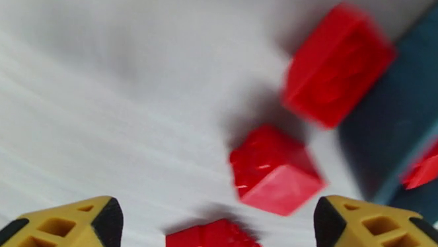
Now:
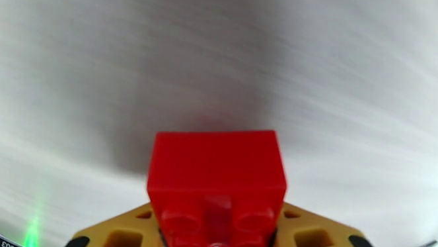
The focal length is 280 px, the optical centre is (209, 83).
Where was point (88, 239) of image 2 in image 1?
on the gripper
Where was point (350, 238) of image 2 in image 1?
on the gripper
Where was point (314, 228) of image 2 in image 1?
on the gripper
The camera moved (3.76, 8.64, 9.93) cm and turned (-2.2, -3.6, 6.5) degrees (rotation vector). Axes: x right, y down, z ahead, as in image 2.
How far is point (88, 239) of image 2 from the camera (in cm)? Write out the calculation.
Match in image 1: it moves with the camera, so can't triangulate
Estimated depth ~ 5.8 cm
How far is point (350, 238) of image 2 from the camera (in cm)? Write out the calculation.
Match in image 1: it moves with the camera, so can't triangulate
Estimated depth ~ 5.8 cm
